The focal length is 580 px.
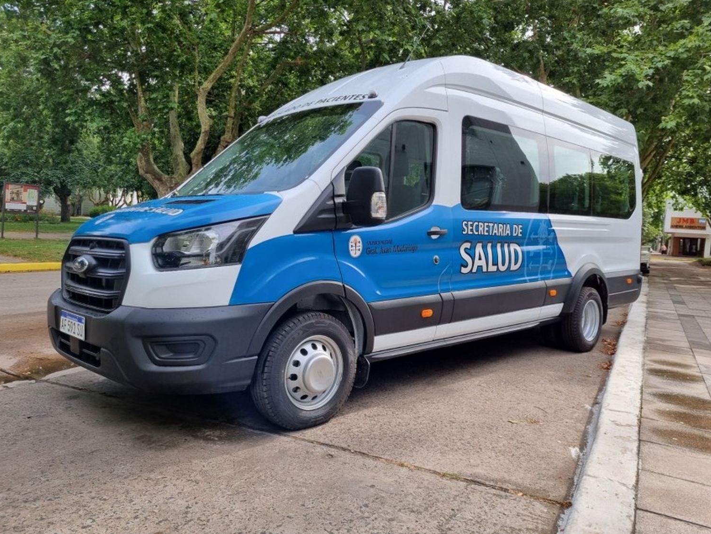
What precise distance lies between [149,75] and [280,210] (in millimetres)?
14228

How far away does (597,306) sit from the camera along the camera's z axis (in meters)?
7.01

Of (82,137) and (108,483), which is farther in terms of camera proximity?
(82,137)

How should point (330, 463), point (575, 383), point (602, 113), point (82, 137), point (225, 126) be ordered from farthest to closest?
point (82, 137)
point (225, 126)
point (602, 113)
point (575, 383)
point (330, 463)

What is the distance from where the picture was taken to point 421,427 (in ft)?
12.9

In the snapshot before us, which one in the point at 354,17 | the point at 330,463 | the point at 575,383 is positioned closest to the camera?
the point at 330,463

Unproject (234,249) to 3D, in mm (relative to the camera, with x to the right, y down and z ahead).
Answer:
(-701, -104, 3377)

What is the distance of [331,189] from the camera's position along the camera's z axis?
3822 millimetres

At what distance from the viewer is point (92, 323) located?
137 inches

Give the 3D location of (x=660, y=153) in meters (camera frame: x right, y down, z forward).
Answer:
(14.10, -5.26, 26.99)

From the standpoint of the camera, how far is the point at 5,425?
372 centimetres

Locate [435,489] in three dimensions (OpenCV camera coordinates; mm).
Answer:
(415, 1153, 3026)

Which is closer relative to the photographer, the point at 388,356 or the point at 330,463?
the point at 330,463

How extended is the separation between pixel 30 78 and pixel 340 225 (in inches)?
822

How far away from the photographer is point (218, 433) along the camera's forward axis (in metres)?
3.70

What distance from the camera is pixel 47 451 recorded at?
3337 millimetres

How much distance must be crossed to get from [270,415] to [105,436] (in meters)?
1.01

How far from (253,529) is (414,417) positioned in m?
1.81

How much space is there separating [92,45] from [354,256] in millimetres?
13722

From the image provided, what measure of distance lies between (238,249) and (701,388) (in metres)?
4.51

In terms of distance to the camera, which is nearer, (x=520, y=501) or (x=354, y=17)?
(x=520, y=501)

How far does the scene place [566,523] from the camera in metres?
2.71

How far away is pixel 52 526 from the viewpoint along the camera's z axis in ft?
8.31
